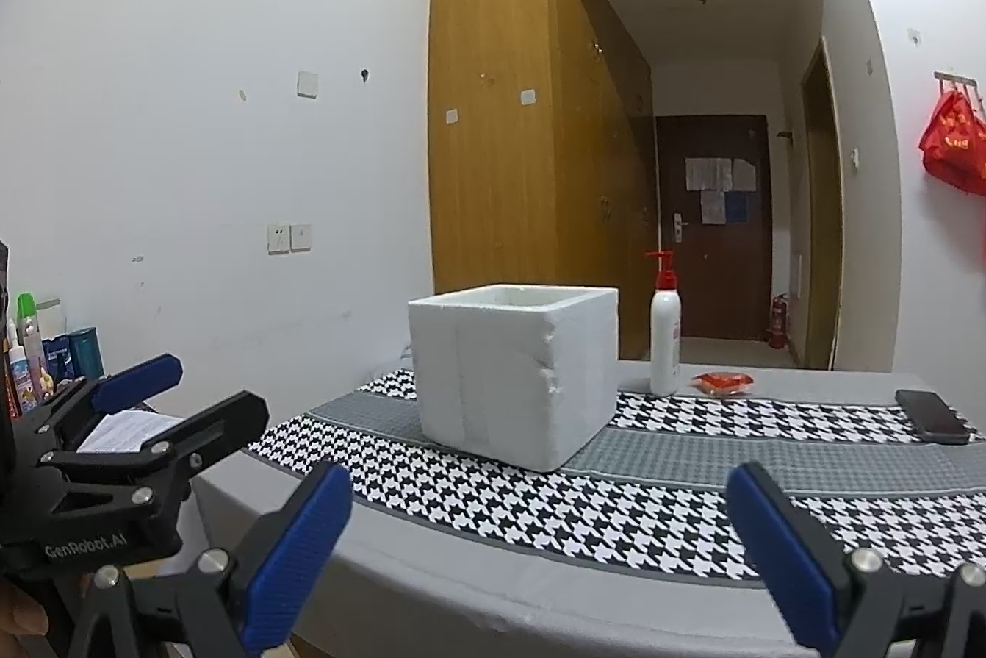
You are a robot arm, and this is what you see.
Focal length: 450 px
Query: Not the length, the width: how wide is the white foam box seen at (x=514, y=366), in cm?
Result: Roughly 23.0 cm.
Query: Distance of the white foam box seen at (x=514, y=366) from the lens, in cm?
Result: Roughly 41.4 cm.
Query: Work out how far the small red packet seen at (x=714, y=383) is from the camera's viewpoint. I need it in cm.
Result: Roughly 59.7 cm.
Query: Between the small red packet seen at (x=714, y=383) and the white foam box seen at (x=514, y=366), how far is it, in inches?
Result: Roughly 12.9 in.
